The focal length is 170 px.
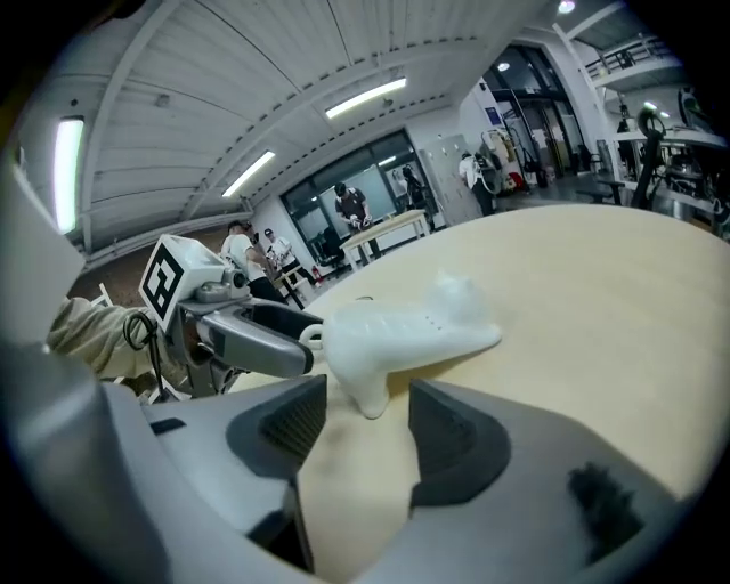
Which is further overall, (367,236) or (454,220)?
(454,220)

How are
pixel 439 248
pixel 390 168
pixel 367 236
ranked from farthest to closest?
pixel 390 168 → pixel 367 236 → pixel 439 248

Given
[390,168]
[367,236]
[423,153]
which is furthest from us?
[390,168]

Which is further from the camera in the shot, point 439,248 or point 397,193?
point 397,193

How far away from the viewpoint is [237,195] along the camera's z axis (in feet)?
10.201

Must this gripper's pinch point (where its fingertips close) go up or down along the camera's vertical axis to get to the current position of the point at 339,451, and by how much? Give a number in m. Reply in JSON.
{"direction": "down", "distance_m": 0.087}

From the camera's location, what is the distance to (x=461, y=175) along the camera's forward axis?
2544 mm

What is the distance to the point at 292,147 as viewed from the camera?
2668mm

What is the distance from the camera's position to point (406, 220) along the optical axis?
67.31 inches

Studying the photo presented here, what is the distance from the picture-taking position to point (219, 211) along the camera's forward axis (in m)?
3.053

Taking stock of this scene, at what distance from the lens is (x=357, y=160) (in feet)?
11.526

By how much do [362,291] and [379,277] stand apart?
0.179 ft

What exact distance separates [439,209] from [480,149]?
5.465 feet

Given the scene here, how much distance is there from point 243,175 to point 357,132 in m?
2.584

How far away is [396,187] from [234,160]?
339.8 cm

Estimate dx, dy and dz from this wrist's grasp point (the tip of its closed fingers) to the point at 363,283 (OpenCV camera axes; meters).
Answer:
(-0.003, -0.073, 0.308)

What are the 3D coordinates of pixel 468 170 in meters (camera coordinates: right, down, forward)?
(1.719, -2.072, 2.338)

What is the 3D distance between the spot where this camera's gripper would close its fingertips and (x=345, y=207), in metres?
2.940

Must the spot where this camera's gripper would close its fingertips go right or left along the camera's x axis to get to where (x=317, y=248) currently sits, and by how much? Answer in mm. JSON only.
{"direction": "left", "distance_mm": 1328}

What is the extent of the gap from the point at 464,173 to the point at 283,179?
3947 millimetres

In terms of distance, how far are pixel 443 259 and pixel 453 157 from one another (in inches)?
148.73

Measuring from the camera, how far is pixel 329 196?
154.39 inches

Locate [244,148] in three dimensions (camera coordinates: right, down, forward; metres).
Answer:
(-1.765, -2.055, 1.728)

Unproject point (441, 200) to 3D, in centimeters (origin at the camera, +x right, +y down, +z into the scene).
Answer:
(153.9, -189.4, 316.0)

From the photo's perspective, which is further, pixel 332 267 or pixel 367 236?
pixel 332 267

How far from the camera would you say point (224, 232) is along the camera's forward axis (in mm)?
3190

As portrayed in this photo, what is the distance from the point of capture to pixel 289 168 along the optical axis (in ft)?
11.055
